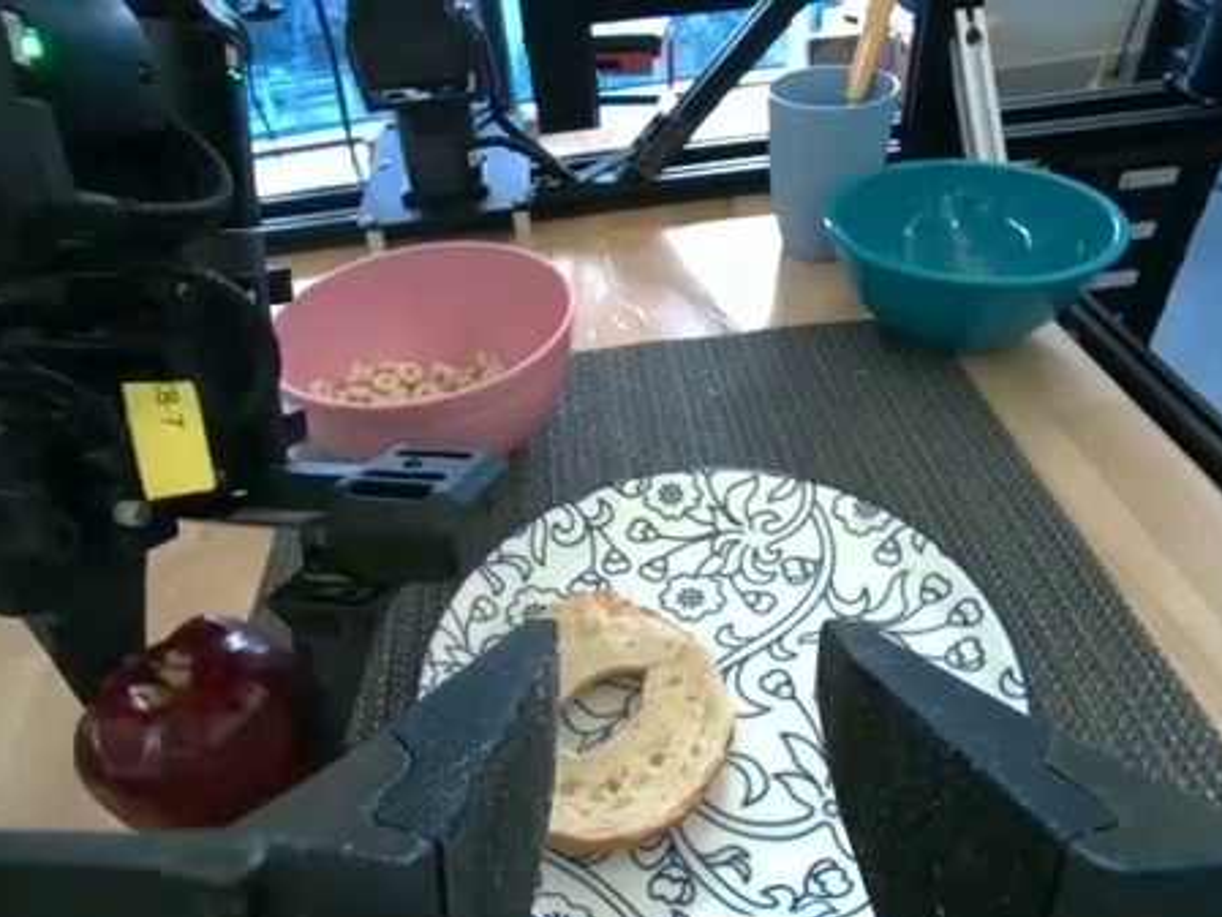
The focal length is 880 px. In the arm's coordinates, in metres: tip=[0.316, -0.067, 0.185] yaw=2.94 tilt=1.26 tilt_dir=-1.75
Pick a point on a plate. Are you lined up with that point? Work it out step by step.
Plate: at (815, 586)
Going straight down, the gripper lands: below the image
Gap right in the image ≈ 0.063 m
Gap up in the image ≈ 0.186 m
Image right, in the arm's axes = (cos(yaw), sin(yaw)) = (cos(2.94), sin(2.94)) = (-0.980, 0.200)
Image up, in the arm's axes = (-sin(yaw), cos(yaw)) = (-0.200, -0.980)
Move = gap right · image right + gap up · image up = 0.063 · (-0.980, 0.200) + 0.186 · (-0.200, -0.980) = (-0.099, -0.170) m
Goal = tip + move = (0.316, -0.067) + (-0.099, -0.170) = (0.217, -0.237) m
Distance to move = √((-0.099)² + (-0.170)²) = 0.197 m
Lined up (within 0.02 m)? 0.197 ≥ 0.02, so no
